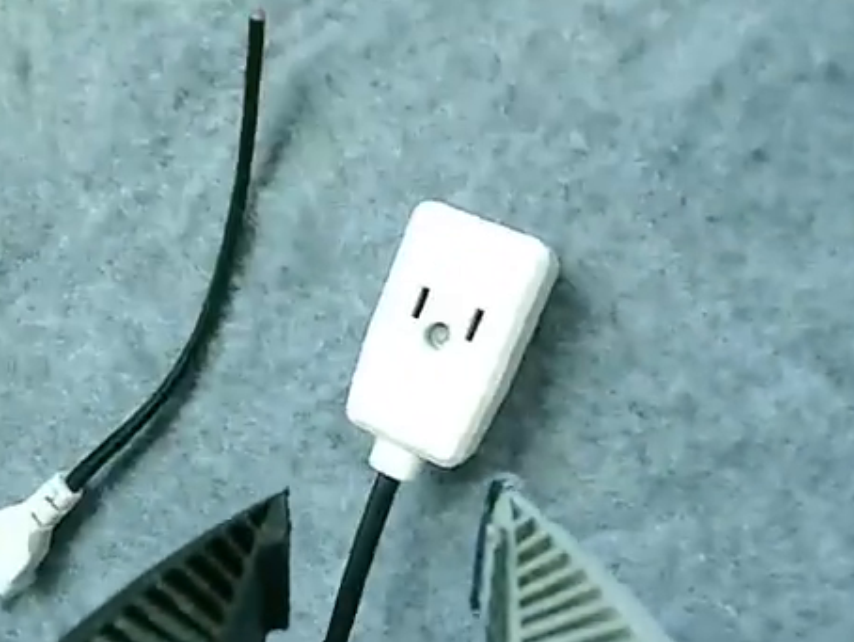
What is the longest measurement of the white plug seen at x=469, y=285?
[A] 4 cm
[B] 8 cm
[C] 6 cm
[D] 11 cm
Answer: C
The white plug seen at x=469, y=285 — how wide is it in reality?
[A] 7 cm
[B] 1 cm
[C] 3 cm
[D] 14 cm
Answer: C
